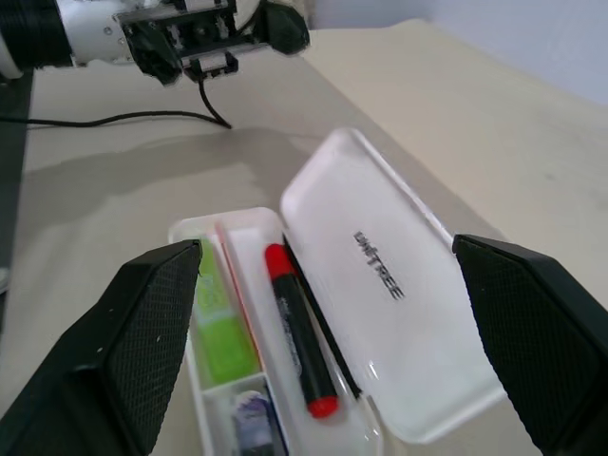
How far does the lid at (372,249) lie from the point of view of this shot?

24.7 centimeters.

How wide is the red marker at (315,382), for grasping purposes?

1.7 centimeters.

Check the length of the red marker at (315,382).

12.6 centimeters.

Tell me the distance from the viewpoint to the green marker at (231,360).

22.8 centimeters.

